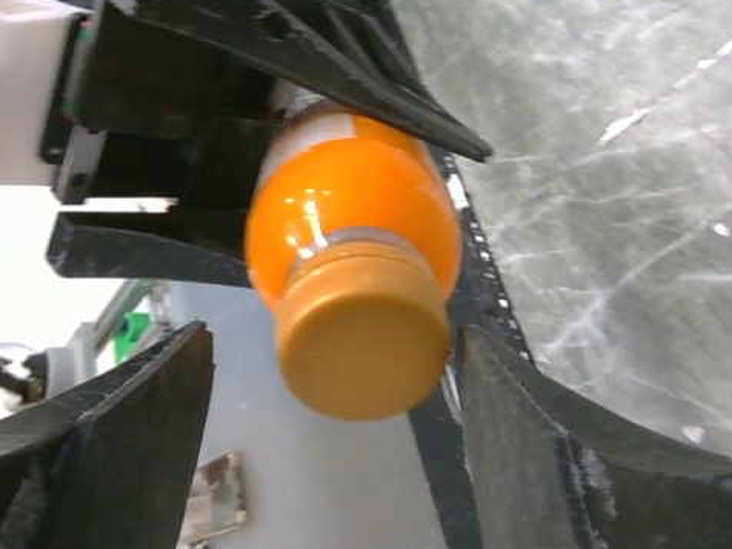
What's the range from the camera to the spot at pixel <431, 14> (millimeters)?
498 millimeters.
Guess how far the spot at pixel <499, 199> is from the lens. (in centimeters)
42.5 centimeters.
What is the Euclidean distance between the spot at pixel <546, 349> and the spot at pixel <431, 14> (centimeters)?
29.4 centimeters.
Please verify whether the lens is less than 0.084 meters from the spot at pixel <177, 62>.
No.
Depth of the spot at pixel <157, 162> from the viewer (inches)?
8.6 inches.
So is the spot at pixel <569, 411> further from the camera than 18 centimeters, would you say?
No.
